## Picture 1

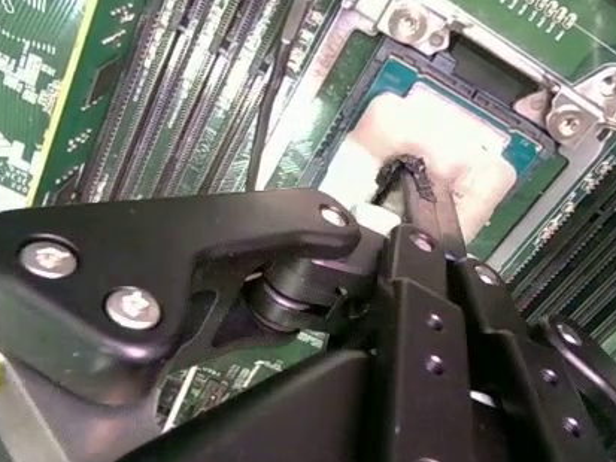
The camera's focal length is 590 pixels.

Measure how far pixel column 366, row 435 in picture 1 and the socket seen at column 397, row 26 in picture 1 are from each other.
3.9 inches
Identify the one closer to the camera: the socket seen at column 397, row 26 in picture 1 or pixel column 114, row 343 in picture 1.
pixel column 114, row 343 in picture 1
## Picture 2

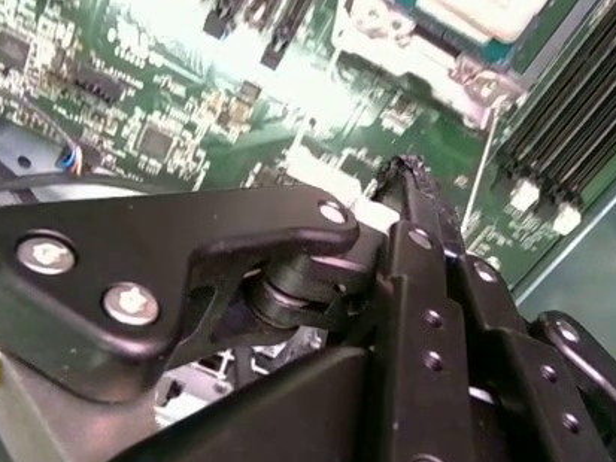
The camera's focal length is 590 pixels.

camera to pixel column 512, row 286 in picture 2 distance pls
10.2 inches
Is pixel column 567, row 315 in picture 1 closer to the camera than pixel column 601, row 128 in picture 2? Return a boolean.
true
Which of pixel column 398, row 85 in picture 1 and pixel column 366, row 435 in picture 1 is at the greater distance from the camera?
pixel column 398, row 85 in picture 1
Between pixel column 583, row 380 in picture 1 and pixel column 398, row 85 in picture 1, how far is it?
3.1 inches
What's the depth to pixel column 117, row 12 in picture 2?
8.6 inches
